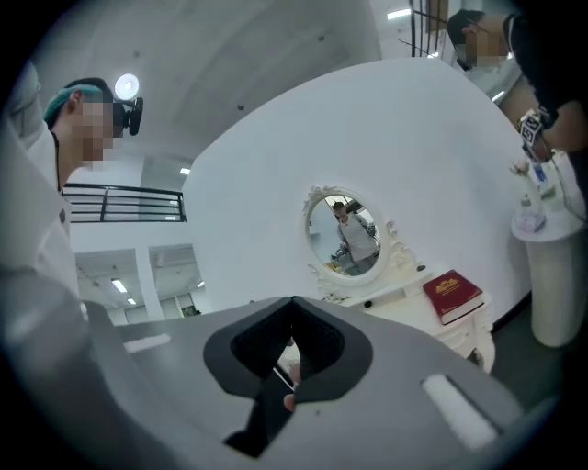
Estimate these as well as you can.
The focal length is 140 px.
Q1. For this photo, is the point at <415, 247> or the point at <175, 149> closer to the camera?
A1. the point at <415, 247>

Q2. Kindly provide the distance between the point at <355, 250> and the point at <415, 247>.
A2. 0.36 metres

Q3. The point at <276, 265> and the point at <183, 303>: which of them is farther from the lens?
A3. the point at <183, 303>

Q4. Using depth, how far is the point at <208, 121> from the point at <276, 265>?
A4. 5.32 metres

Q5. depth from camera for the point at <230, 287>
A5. 1.56 metres

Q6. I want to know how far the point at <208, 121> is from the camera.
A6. 3.48 metres

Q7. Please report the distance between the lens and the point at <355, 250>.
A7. 0.85 metres

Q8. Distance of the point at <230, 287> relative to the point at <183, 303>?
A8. 6.46 metres

